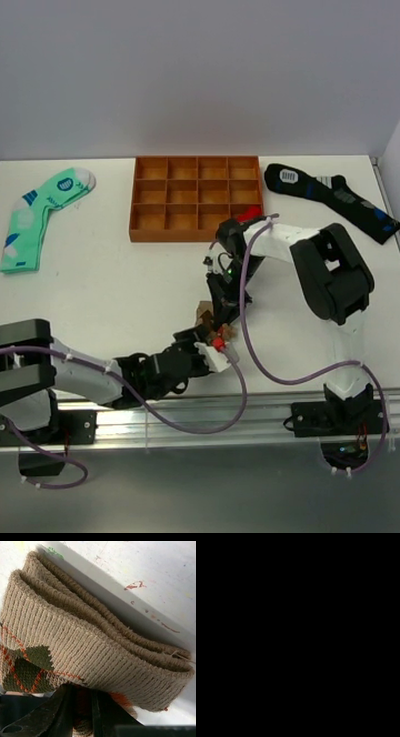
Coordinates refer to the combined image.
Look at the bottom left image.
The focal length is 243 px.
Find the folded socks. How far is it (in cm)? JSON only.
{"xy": [87, 649], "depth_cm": 8.7}
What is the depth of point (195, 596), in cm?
6.2
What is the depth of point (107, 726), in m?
0.075
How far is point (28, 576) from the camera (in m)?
0.083
